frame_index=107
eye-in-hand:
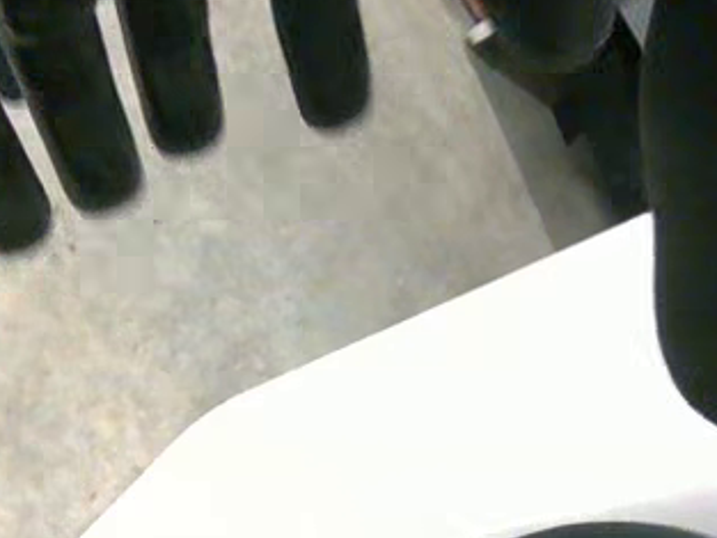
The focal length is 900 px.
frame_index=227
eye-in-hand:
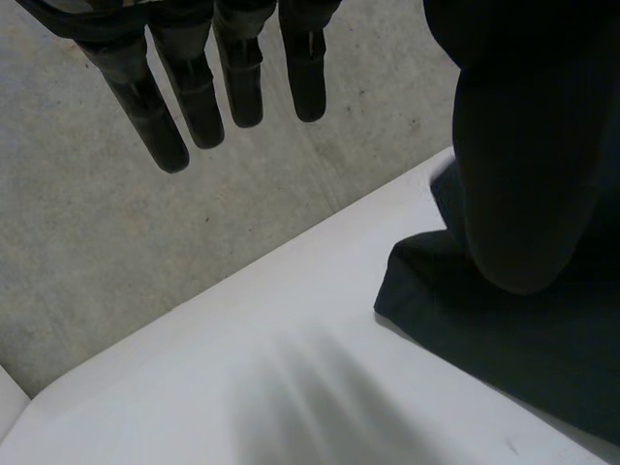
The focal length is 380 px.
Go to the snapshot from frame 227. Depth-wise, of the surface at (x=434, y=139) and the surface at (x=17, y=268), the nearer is the surface at (x=17, y=268).
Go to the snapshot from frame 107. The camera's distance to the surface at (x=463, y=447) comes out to 17.6 inches.
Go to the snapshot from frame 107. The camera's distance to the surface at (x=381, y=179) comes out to 50.3 inches.
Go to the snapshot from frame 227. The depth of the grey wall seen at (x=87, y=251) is 22.3 inches.
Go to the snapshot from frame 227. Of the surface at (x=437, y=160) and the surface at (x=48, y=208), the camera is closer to the surface at (x=48, y=208).
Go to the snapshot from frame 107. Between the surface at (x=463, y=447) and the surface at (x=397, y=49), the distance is 43.1 inches.
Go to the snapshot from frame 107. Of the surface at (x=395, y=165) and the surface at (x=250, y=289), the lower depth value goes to the surface at (x=250, y=289).
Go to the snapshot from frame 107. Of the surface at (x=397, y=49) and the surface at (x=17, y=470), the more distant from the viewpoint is the surface at (x=397, y=49).
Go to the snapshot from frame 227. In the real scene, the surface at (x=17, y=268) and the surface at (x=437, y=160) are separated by 27.5 inches, point to point.
